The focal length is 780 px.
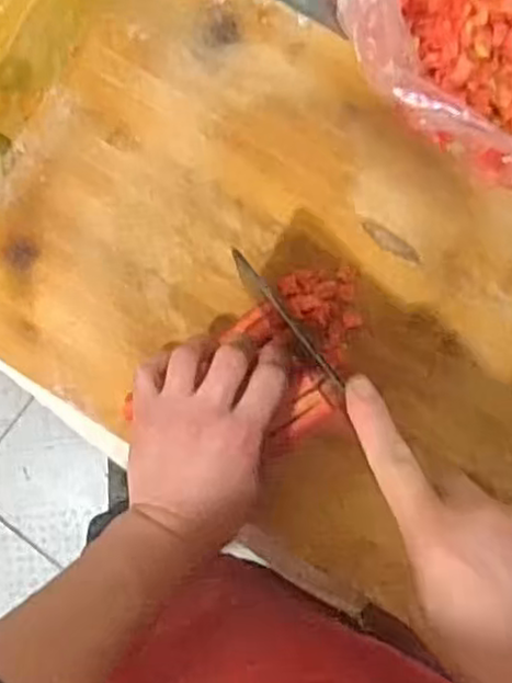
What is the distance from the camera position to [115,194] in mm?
536

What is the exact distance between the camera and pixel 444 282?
0.54 metres

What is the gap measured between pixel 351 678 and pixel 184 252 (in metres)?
0.29

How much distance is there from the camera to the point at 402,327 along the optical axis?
540 millimetres

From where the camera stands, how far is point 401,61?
0.47 metres

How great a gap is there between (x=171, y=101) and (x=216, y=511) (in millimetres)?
282

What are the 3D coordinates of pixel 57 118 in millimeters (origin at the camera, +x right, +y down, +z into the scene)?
(-137, -153, 537)

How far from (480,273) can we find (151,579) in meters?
0.29

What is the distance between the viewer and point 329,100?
0.55m

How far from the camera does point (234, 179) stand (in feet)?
1.78

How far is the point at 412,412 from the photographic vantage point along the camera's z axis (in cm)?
53.6

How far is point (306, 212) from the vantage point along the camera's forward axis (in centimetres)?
54.5

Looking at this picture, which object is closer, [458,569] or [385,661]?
[458,569]

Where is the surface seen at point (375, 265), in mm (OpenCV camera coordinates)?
(80, -51, 542)

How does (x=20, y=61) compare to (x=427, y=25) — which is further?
(x=20, y=61)

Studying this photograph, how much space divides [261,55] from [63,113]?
0.467 feet

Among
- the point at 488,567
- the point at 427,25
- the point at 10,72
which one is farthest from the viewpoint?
the point at 10,72

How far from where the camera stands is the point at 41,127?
0.54 metres

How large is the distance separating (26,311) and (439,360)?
0.28 m

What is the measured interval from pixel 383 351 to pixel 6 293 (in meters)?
0.26

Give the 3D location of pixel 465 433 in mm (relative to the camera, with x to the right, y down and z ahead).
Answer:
(138, 62, 535)

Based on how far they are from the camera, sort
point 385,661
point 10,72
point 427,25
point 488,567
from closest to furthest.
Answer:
point 488,567 → point 385,661 → point 427,25 → point 10,72
